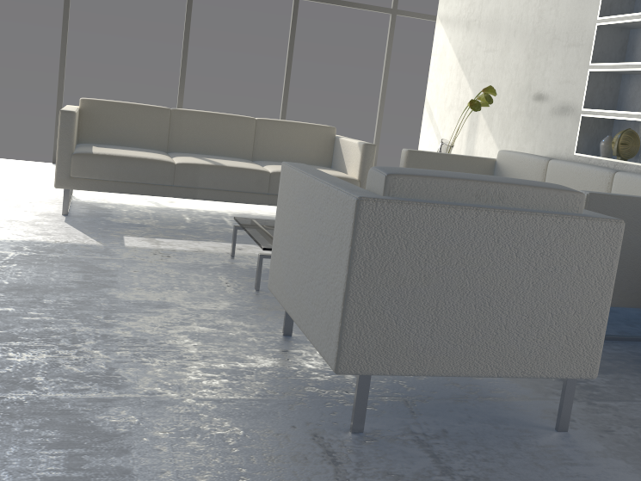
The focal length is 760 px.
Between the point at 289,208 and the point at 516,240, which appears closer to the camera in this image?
the point at 516,240

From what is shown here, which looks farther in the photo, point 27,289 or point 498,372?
point 27,289

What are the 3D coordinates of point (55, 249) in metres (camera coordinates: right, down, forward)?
(-1.20, 0.04, 3.46)

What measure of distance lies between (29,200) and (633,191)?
11.2ft

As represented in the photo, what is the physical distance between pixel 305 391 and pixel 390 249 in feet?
1.83

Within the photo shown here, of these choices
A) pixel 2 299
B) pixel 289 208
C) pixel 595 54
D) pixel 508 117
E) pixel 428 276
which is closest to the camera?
pixel 428 276

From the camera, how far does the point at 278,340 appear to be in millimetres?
2572

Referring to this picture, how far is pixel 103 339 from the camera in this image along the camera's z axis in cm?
237

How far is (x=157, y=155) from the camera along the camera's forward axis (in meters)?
4.52

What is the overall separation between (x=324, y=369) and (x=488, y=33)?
3.77 meters

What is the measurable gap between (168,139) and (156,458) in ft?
11.7

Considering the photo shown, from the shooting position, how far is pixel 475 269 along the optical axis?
6.23ft

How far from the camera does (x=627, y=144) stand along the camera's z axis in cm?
404

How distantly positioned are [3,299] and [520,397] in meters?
1.75

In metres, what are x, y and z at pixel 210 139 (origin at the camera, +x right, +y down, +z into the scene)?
(-0.73, -0.67, 5.03)

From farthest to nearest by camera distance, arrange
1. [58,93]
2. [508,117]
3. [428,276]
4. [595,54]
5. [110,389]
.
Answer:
[58,93]
[508,117]
[595,54]
[110,389]
[428,276]

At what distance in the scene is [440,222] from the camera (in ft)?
6.06

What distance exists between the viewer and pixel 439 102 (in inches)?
240

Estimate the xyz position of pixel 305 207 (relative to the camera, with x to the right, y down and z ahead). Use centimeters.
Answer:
(-4, -9, 220)

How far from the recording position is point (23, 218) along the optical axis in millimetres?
4070

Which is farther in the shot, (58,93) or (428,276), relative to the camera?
(58,93)

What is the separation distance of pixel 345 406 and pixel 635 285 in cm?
152

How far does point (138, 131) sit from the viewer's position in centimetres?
489
